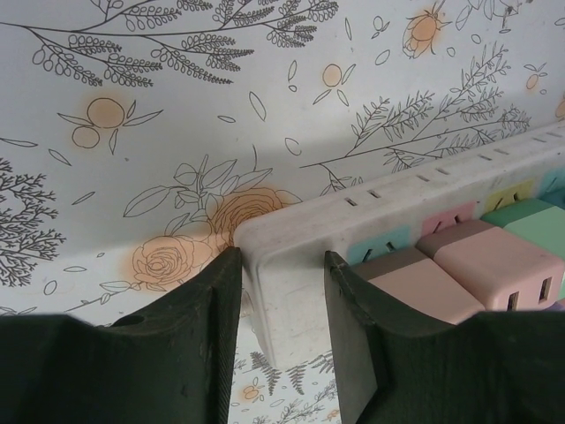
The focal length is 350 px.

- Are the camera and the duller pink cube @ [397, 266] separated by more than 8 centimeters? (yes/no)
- Yes
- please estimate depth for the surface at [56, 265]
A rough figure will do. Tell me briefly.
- Roughly 14 centimeters from the viewpoint.
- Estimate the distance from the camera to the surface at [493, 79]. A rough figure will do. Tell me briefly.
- Depth: 18 centimeters.
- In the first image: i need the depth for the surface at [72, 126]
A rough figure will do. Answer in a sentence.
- It's roughly 12 centimeters from the lens.
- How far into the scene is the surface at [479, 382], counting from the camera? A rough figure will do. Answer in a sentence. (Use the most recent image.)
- It's about 3 centimeters away.
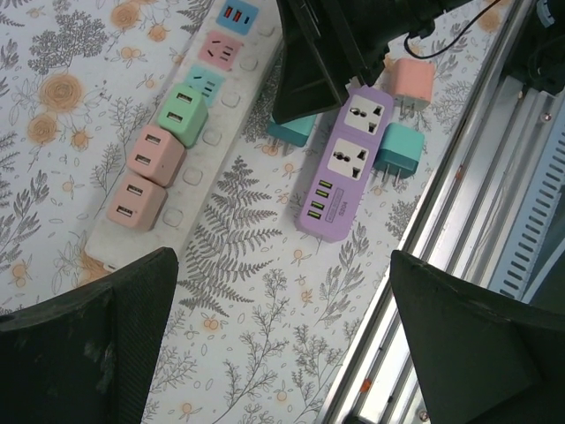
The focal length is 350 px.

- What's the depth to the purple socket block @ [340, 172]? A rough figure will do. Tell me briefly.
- About 33 centimeters.
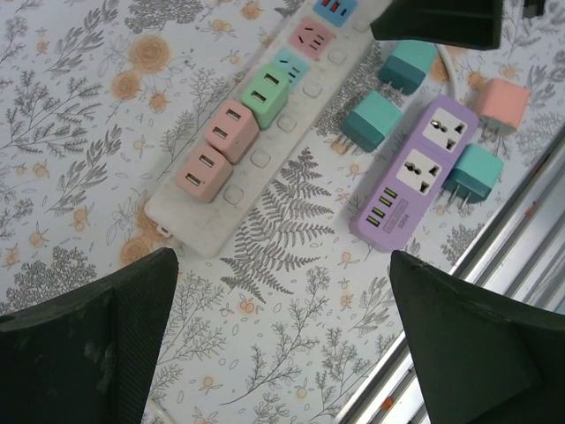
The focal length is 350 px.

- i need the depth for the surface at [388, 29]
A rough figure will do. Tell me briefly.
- About 23 centimeters from the camera.
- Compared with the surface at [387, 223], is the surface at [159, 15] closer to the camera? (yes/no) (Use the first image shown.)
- Yes
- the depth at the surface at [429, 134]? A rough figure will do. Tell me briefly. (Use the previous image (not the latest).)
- Somewhere near 38 centimeters.
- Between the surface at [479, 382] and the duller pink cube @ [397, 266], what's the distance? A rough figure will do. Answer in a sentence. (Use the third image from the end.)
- They're about 12 centimeters apart.
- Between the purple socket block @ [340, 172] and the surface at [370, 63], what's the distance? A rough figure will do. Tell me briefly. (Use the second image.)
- Looks like 11 centimeters.
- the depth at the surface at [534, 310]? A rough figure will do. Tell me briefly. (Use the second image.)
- About 8 centimeters.
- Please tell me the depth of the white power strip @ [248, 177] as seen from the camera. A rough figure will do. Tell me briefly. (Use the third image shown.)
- Roughly 32 centimeters.
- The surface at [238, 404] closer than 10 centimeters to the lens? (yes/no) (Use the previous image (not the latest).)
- No
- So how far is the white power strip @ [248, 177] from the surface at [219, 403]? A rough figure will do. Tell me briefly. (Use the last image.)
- Roughly 21 centimeters.
